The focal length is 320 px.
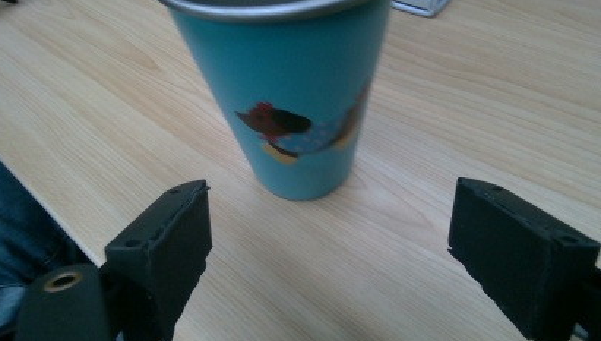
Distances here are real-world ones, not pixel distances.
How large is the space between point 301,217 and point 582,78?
0.218m

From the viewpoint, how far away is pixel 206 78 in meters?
0.115

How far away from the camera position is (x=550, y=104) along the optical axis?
20.6cm

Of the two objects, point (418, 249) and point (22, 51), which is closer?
point (418, 249)

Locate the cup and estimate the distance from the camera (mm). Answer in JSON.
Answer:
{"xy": [291, 92], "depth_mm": 106}

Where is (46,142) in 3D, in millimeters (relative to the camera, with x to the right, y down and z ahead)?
(-179, -20, 223)

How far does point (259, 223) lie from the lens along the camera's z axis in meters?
0.174

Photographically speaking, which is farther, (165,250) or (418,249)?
(418,249)

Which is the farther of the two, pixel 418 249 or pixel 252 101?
pixel 418 249

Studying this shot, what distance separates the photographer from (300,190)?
0.553ft

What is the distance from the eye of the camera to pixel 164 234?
6.8 centimetres

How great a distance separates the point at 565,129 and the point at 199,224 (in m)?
0.222

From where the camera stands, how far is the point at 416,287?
0.486ft

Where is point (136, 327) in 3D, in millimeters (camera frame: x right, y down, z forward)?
(-35, 33, 67)

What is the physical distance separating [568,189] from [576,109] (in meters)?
0.067

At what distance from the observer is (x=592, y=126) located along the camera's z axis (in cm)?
19.3

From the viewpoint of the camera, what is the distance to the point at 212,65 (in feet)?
0.336
